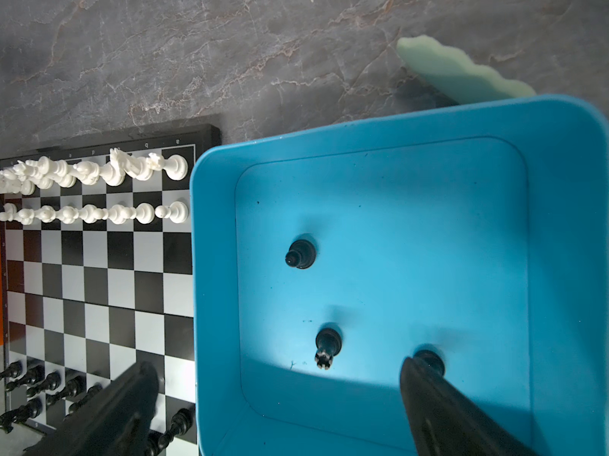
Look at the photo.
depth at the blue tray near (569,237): 12.3 centimetres.
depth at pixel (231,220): 18.9 centimetres.
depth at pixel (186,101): 20.8 centimetres.
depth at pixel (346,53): 17.7 centimetres.
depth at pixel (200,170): 14.5 centimetres.
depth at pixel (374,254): 17.5 centimetres.
